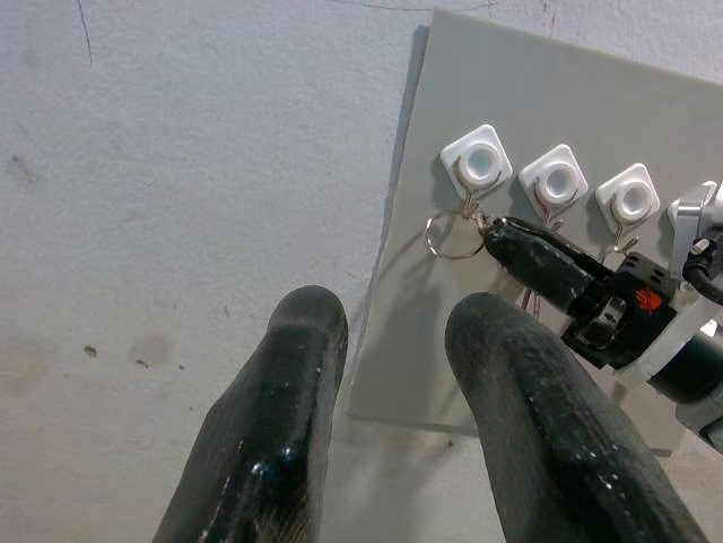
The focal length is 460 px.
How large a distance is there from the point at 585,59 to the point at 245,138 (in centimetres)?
24.1

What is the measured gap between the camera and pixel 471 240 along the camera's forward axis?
1.102 feet

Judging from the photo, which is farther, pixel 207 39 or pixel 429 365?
pixel 429 365

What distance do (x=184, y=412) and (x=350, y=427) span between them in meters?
0.12

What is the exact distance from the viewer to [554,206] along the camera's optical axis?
0.33m

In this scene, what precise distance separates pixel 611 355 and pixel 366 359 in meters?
0.17

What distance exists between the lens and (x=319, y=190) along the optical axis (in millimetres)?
318

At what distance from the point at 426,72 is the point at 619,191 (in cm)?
16.3

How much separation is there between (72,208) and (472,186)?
0.876 feet

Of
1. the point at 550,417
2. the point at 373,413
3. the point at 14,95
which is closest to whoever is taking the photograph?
the point at 550,417

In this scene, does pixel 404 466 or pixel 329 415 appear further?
pixel 404 466

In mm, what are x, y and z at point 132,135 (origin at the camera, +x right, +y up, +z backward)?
(-151, 89, -293)

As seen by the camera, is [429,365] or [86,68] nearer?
[86,68]

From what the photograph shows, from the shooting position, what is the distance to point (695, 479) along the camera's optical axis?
0.42 m

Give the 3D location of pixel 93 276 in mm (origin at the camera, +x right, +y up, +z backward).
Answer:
(-185, -2, -309)

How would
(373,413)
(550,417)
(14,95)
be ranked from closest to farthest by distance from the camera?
1. (550,417)
2. (14,95)
3. (373,413)

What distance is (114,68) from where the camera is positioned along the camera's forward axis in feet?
0.93

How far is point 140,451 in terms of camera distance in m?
0.34

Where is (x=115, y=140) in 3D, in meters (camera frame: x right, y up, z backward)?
(-0.161, 0.085, -0.293)

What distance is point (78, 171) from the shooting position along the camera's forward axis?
0.962ft

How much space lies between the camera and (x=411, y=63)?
1.008ft

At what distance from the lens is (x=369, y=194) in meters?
0.32

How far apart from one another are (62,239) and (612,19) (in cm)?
40.6
